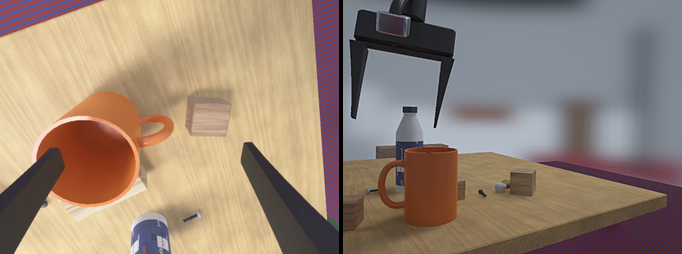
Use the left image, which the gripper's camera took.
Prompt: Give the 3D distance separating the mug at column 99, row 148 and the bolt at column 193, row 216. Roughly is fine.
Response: approx. 18 centimeters

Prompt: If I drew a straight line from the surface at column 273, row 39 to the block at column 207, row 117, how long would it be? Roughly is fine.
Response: approx. 13 centimeters

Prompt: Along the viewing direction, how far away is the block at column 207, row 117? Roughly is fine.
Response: approx. 24 centimeters

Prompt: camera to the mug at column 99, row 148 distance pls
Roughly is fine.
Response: approx. 27 centimeters

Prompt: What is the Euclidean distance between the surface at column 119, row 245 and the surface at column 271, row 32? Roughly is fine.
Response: approx. 38 centimeters

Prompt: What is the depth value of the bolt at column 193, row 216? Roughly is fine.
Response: approx. 32 centimeters

